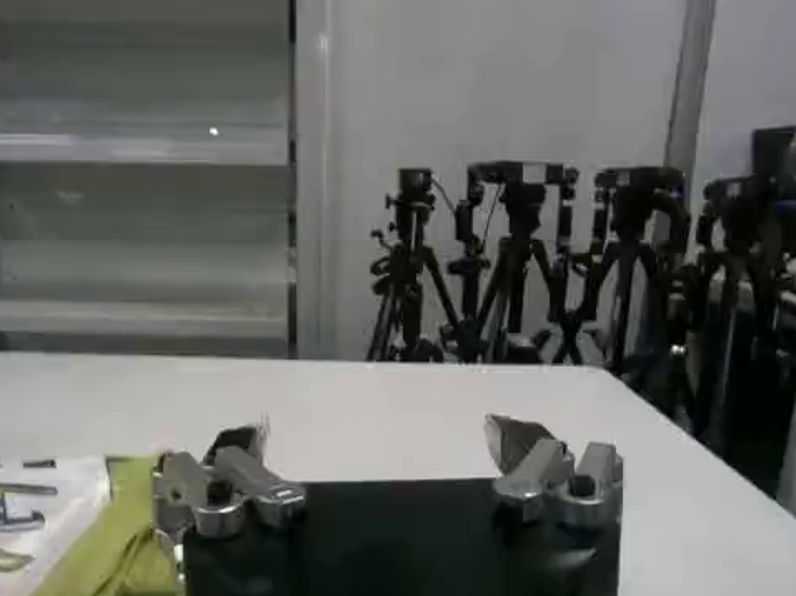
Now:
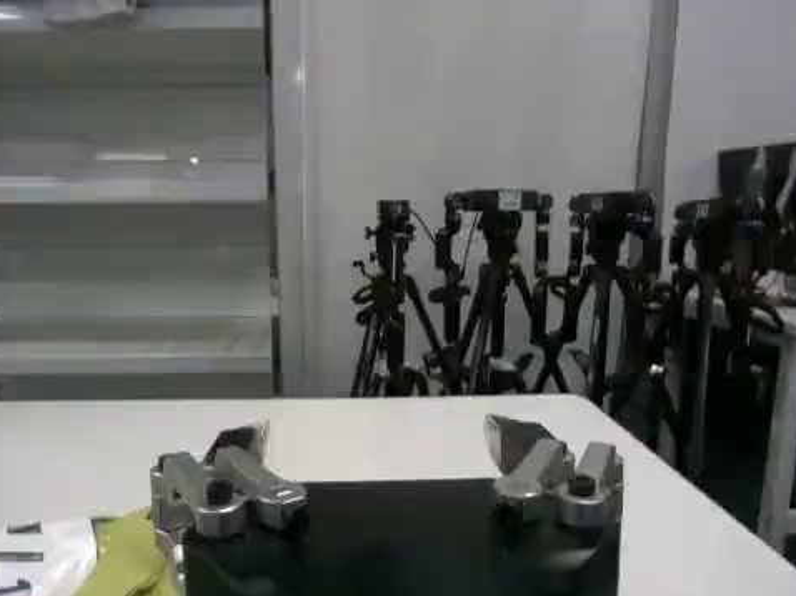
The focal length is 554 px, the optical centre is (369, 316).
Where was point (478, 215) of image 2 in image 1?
[501, 188]
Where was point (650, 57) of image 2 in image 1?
[687, 28]
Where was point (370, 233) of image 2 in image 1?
[390, 202]
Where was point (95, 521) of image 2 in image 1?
[109, 461]
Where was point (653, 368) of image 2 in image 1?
[674, 349]
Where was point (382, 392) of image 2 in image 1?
[397, 359]
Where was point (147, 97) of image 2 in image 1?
[168, 58]
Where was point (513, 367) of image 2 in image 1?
[530, 343]
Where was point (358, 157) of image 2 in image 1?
[381, 126]
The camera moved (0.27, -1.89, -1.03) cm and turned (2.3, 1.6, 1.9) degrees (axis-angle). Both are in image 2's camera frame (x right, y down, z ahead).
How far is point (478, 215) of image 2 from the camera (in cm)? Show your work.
Match in image 1: (501, 188)
Lens distortion: small
Without the rotation = (501, 188) rotated by (-2.3, -1.6, -1.9) degrees = (480, 208)
Disparity in y = 208 - 215 = -7 px, too small to triangulate
Depth ≈ 137.0 cm
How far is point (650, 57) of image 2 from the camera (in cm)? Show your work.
Match in image 1: (687, 28)
Lens distortion: small
Without the rotation = (687, 28) rotated by (-2.3, -1.6, -1.9) degrees = (652, 50)
Disparity in y = 50 - 57 = -7 px, too small to triangulate
Depth ≈ 168.2 cm
